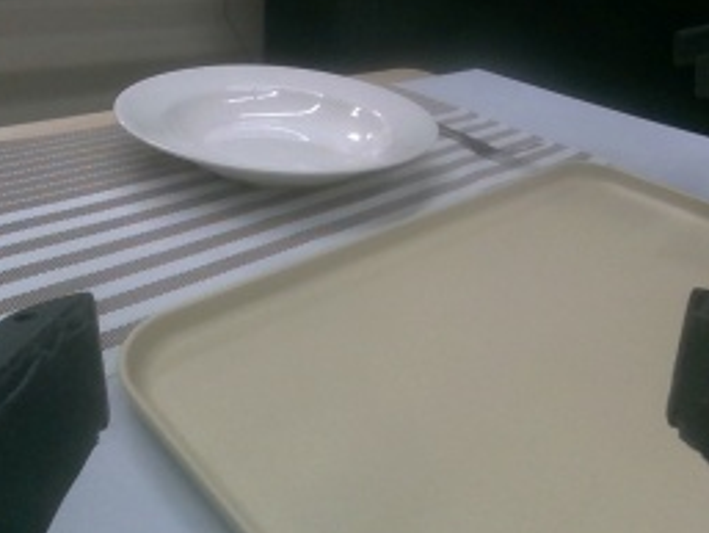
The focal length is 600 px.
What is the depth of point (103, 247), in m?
0.303
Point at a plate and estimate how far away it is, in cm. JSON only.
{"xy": [280, 125], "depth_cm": 45.4}
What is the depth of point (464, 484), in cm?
19.6
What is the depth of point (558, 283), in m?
0.310
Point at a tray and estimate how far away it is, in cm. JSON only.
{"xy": [401, 399], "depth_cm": 22.7}
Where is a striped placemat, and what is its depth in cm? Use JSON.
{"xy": [42, 216], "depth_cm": 32.1}
